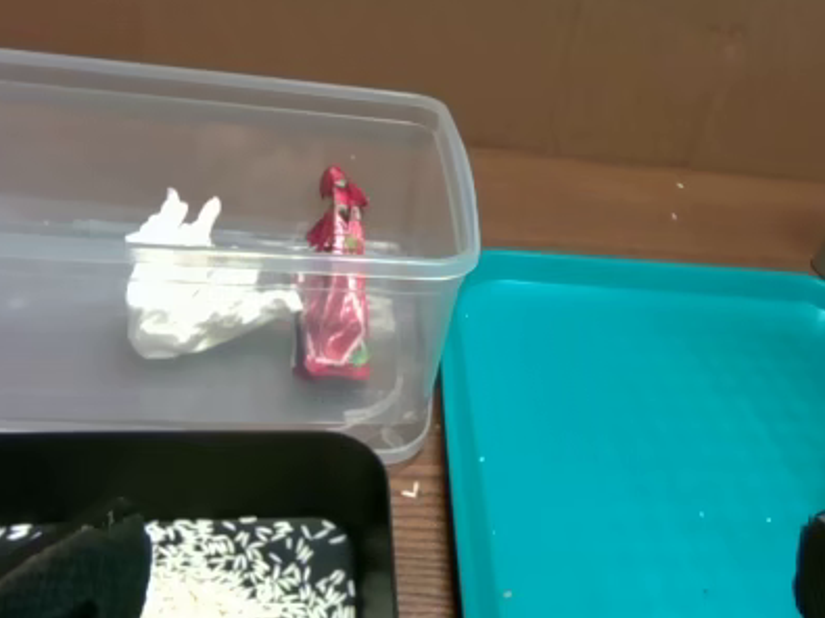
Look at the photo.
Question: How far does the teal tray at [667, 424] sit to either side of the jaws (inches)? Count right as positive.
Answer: 3.9

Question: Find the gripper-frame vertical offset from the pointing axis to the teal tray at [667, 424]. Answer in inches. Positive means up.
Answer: -5.6

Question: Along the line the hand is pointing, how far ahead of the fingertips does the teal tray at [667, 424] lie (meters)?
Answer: 0.217

